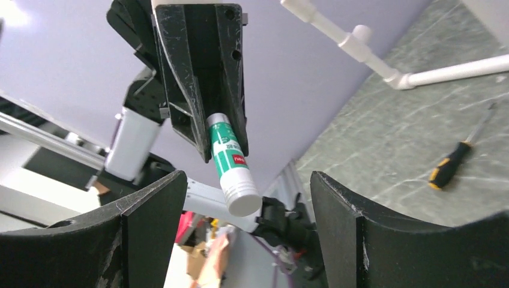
(1) Determine which is closer to the fingertips between the yellow-handled screwdriver at (442, 174) and the glue stick at (242, 198).
Solution: It's the glue stick that's closer.
